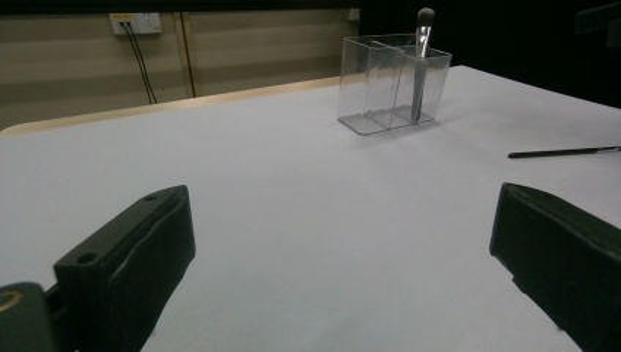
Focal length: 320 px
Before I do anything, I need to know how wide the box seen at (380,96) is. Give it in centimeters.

13.0 centimeters

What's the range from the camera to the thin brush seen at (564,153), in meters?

0.360 meters

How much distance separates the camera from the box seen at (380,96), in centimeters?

35.8 centimeters

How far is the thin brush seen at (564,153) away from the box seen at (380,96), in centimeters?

22.2 centimeters

